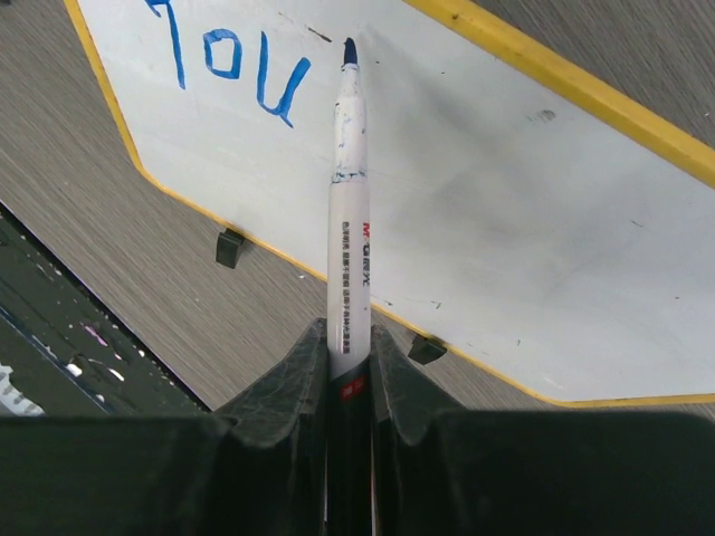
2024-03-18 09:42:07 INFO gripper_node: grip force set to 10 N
[request] Give me the depth of the board at (517, 212). I need it in centimetres.
[reply] 15.6 cm
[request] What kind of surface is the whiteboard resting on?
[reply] It is on a grey-brown surface with a wood-grain look.
[request] Say the depth of the white marker at (351, 212). I need it in centimetres.
[reply] 11.3 cm
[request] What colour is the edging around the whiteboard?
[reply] Yellow
[request] Let me know the depth of the spot at pixel (537, 59). I need it in centimetres.
[reply] 10.6 cm
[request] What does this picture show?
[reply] A dark gripper holds a white marker with a dark tip over a yellow-edged whiteboard that has blue handwriting on it.
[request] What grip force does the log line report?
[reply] 10 N
[request] Please compute the straight-line distance between the board at (517, 212) and the spot at pixel (704, 135). I need it in centimetres.
[reply] 20.0 cm
